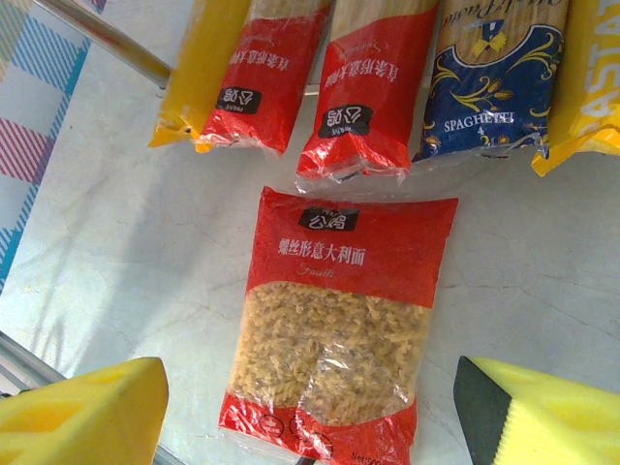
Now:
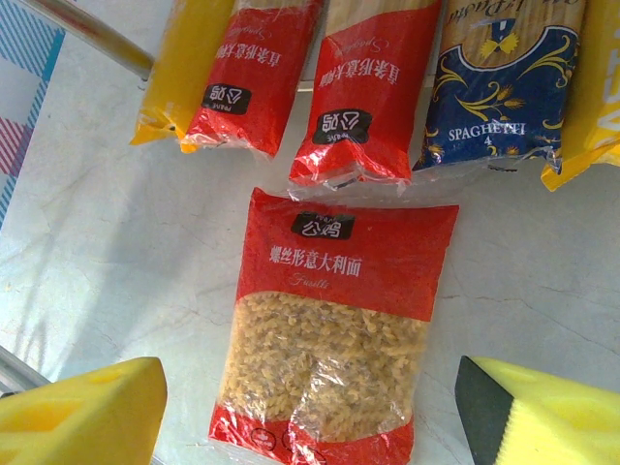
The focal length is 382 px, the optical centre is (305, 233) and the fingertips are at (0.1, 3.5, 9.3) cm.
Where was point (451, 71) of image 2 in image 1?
[446, 68]
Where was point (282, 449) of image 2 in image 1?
[289, 436]
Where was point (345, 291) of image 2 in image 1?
[350, 279]
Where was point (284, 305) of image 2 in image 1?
[291, 294]
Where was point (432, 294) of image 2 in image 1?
[433, 281]
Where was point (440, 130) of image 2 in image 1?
[436, 122]
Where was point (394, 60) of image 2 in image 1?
[393, 60]
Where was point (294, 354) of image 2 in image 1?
[302, 341]
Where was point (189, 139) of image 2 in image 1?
[203, 139]
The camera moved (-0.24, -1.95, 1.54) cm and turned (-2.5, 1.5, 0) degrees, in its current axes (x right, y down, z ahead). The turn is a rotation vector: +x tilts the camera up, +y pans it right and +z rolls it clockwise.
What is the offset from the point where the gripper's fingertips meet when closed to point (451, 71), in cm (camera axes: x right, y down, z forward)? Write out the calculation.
Same point in image 1: (446, 68)
Lens distortion: small
Without the rotation = (446, 68) rotated by (2.5, -1.5, 0) degrees = (437, 49)
Shift in y = 49 − 71 = -22 px
Pixels from centre = 49 − 233 = -184 px
Depth = (focal length × move down − pixels from centre × move ahead) / shift = (382 × (-1.95) − (-184) × 1.54) / (-22) = (-744.9 − (-283.36)) / (-22) = -461.54 / (-22) = 21.0 cm
Right of the camera = (x − centre x) × depth / focal length = (451 − 305) × 21.0 / 382 = 8.0 cm
Down from the camera = (y − centre y) × depth / focal length = (71 − 233) × 21.0 / 382 = -8.9 cm
Offset = (right, down, depth) − fingertips = (8.0, -8.9, 21.0) − (0.1, 3.5, 9.3) = (7.9, -12.4, 11.7) cm
Would closing now pinch that exact spot? no
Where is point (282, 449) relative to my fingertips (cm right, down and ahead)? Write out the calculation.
Same point in image 1: (289, 436)
Lens distortion: small
Without the rotation = (289, 436) rotated by (2.5, -1.5, 0) degrees = (279, 415)
Shift in y = 415 − 449 = -34 px
Pixels from centre = 415 − 233 = 182 px
Depth = (focal length × move down − pixels from centre × move ahead) / shift = (382 × (-1.95) − 182 × 1.54) / (-34) = (-744.9 − 280.28) / (-34) = -1025.18 / (-34) = 30.2 cm
Right of the camera ≈ -1.8 cm
Down from the camera ≈ 17.3 cm
Offset = (right, down, depth) − fingertips = (-1.8, 17.3, 30.2) − (0.1, 3.5, 9.3) = (-1.9, 13.8, 20.9) cm
Would closing now pinch that exact spot? no
